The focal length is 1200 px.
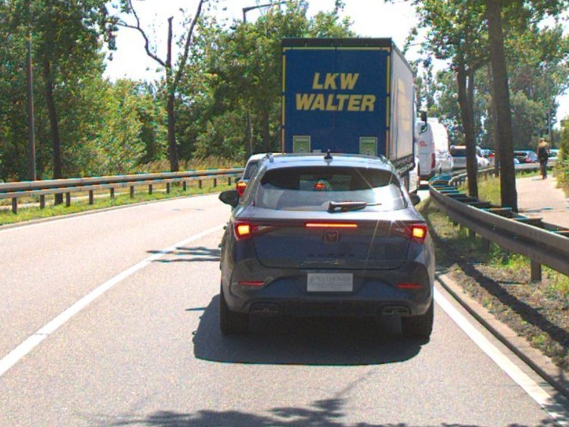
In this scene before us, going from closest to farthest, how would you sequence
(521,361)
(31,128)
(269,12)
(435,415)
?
(435,415) → (521,361) → (31,128) → (269,12)

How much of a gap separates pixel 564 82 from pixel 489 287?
16.8m

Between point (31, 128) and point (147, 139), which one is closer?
point (31, 128)

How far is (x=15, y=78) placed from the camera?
44.2 meters

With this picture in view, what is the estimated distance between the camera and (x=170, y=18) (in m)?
43.3

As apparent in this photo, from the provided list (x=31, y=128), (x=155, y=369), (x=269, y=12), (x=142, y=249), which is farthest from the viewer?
(x=269, y=12)

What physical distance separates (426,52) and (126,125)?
82.0ft

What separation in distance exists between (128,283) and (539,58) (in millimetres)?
17059

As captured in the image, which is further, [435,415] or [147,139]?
[147,139]

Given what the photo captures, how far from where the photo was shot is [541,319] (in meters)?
9.89

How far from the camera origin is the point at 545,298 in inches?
440

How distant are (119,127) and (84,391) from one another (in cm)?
4603

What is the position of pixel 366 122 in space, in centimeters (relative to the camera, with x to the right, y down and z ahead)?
(189, -201, 2765)

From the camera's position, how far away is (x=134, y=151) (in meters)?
56.9

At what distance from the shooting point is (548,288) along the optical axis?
11.9 metres

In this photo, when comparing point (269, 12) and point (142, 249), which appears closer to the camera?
point (142, 249)

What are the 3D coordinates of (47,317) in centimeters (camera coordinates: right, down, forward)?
(-211, 88, 1068)

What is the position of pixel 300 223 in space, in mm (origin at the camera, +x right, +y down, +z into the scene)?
(114, 70, 8911)

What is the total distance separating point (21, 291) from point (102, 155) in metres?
35.6

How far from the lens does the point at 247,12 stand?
55.0 metres

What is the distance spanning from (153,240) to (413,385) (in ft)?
41.4

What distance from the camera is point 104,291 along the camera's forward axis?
41.8 ft

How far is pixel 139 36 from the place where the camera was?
4199 centimetres
